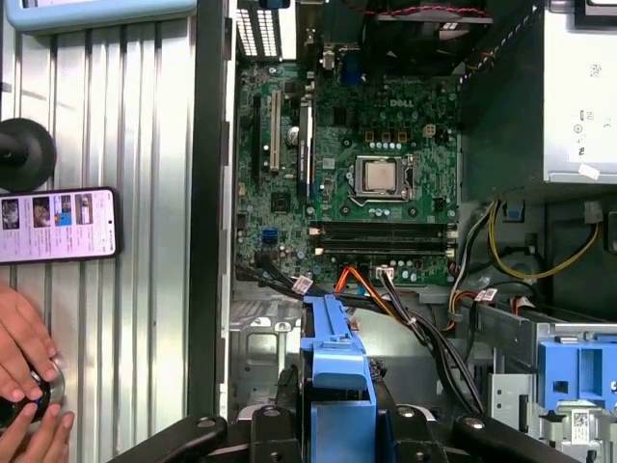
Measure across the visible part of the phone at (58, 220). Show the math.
True span ≈ 7.8 cm
Opposite edges: (57, 191), (61, 261)
Span in pixels = √((61 - 57)² + (261 - 191)²) = 70 px
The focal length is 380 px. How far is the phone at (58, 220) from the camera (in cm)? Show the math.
Depth = focal length · true span / span in pixels = 380 · 7.8 / 70 = 42.3 cm
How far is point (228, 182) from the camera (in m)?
0.269
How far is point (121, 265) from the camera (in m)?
0.433
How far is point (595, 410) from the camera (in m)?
0.275
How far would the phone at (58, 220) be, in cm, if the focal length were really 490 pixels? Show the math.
Depth = focal length · true span / span in pixels = 490 · 7.8 / 70 = 54.6 cm
